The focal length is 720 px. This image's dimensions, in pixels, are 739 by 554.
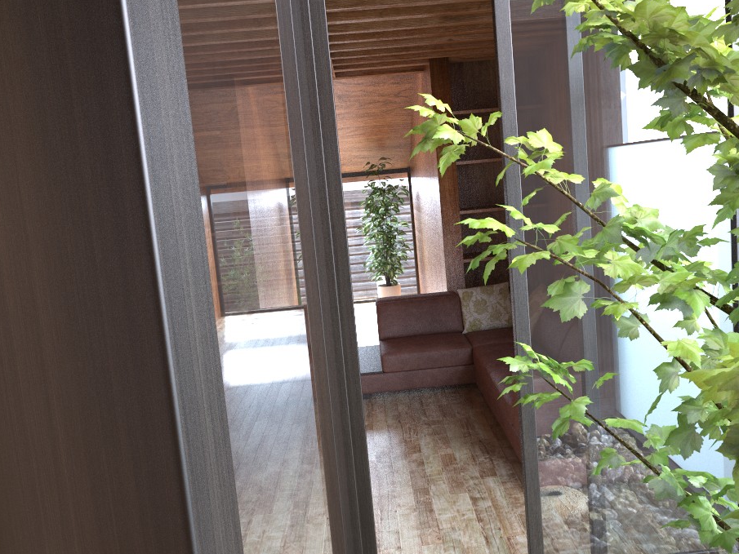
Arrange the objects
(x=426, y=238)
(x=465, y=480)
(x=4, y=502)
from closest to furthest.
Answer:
(x=4, y=502) → (x=465, y=480) → (x=426, y=238)

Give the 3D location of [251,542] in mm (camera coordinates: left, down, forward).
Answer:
(104, 235, 646)

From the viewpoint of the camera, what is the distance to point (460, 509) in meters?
3.17

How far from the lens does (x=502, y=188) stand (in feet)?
19.5

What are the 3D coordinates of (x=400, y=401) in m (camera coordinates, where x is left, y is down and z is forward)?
(-0.20, 0.82, 4.76)

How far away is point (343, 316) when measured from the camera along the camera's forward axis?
2.25 metres

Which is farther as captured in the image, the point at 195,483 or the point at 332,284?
the point at 332,284

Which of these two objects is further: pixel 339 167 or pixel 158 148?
pixel 339 167

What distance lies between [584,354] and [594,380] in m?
0.09

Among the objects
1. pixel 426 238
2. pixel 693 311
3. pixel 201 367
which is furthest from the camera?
pixel 426 238

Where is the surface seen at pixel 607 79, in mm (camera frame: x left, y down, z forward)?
(-733, -607, 2191)

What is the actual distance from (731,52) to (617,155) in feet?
3.10

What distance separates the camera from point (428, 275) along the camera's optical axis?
7265 mm

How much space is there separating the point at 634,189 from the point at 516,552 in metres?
1.46

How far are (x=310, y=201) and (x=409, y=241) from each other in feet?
22.5

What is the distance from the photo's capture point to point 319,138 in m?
2.13

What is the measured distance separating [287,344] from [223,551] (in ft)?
2.72

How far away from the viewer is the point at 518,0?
2.16 meters

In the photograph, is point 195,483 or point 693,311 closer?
point 195,483

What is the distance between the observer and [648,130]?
87.2 inches

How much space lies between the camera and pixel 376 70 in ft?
19.1

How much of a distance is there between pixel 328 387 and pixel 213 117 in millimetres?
1254

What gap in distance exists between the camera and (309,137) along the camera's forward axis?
1.96 m
